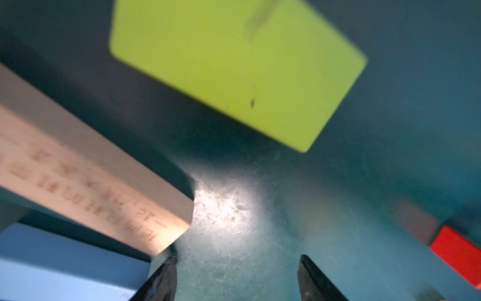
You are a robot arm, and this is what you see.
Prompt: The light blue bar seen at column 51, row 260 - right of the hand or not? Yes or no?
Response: no

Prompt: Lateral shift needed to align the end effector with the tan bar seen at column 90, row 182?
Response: left by 5.0 centimetres

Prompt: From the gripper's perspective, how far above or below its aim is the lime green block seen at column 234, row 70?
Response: up by 8.6 centimetres

